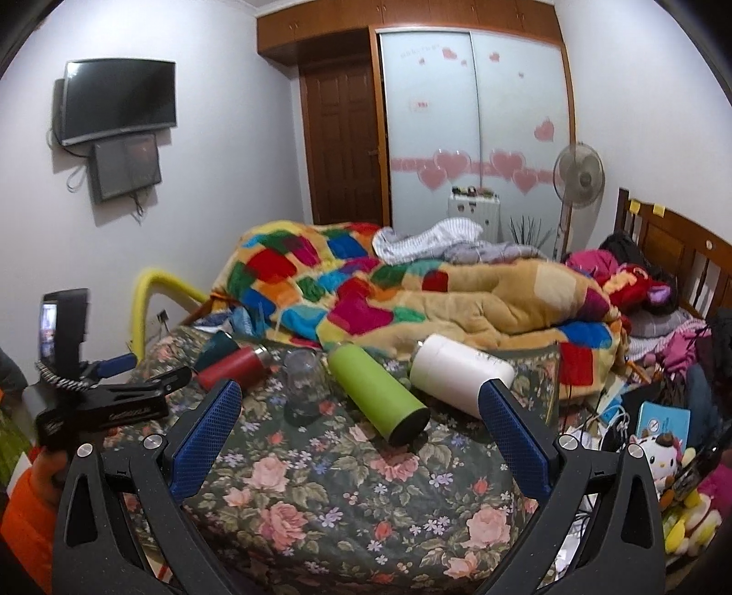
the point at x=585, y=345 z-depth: 0.51 m.
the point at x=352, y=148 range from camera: 2.55 m.
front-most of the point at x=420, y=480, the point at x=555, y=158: The point at x=420, y=480.
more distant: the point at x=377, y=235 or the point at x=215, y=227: The point at x=215, y=227.
